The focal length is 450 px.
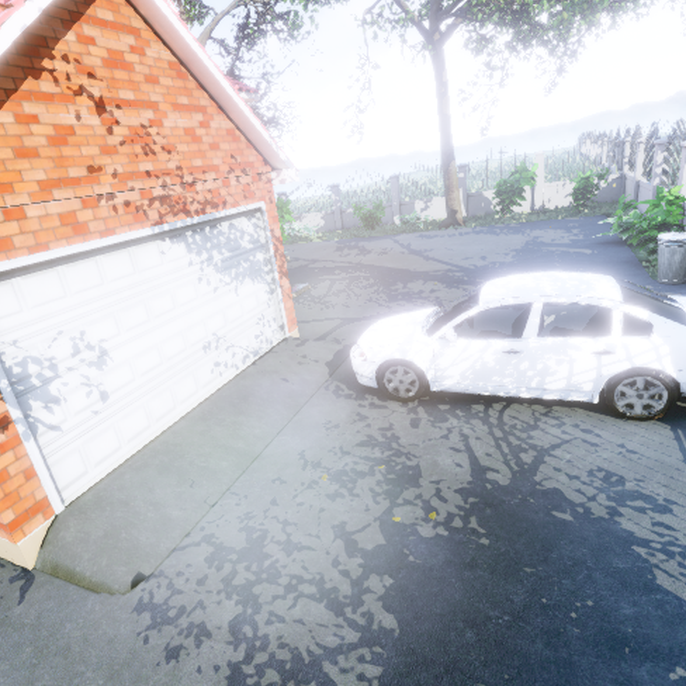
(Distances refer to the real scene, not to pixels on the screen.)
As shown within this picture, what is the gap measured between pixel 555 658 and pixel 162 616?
9.73ft

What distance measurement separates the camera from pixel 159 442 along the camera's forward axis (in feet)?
18.4

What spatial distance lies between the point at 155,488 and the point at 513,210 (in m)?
21.3

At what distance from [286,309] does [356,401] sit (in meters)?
2.88

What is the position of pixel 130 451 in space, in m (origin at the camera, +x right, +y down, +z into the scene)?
(-2.68, 1.37, 5.43)

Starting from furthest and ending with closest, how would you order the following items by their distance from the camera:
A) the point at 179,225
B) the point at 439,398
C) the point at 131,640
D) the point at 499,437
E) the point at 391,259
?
the point at 391,259 → the point at 439,398 → the point at 179,225 → the point at 499,437 → the point at 131,640

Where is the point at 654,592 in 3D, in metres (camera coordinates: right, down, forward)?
(2.25, 1.82, 3.43)

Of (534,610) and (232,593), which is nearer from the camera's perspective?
(534,610)

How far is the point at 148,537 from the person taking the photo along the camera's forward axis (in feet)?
14.3

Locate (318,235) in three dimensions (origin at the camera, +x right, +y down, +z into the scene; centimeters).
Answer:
(-146, -597, 2513)

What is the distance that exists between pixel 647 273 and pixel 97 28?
11.3 m

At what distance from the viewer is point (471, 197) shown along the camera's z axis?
879 inches

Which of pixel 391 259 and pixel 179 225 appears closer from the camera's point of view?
pixel 179 225

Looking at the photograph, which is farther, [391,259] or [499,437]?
[391,259]

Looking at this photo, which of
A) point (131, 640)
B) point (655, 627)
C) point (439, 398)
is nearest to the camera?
point (655, 627)

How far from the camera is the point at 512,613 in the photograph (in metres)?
3.36

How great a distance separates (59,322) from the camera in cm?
459

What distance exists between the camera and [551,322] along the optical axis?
23.0 feet

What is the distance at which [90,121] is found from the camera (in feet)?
15.7

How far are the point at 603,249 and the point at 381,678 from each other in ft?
43.7

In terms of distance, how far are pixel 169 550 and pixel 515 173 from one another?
18944mm

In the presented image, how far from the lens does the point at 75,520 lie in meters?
4.39

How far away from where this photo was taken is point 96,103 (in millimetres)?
4848
